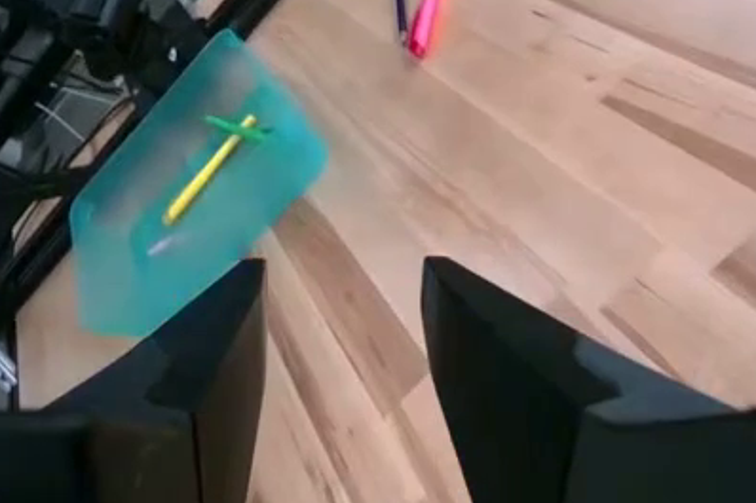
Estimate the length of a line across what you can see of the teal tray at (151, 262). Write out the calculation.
Physical size ≈ 26.9 cm
Edges: (80, 316), (284, 86)
Size in pixels = √((284 − 80)² + (316 − 86)²) = 307 px
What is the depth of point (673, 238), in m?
0.30
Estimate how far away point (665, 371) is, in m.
0.28
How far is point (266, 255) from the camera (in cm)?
50.6
